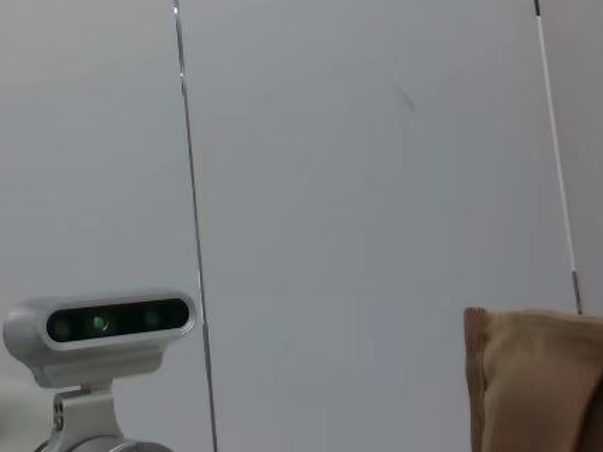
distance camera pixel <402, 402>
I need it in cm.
88.4 cm

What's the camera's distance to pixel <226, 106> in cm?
86.1 cm

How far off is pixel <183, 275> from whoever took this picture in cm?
83.9 cm

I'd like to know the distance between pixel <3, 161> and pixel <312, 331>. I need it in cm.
34.5 cm

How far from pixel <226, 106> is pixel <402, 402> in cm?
35.1 cm

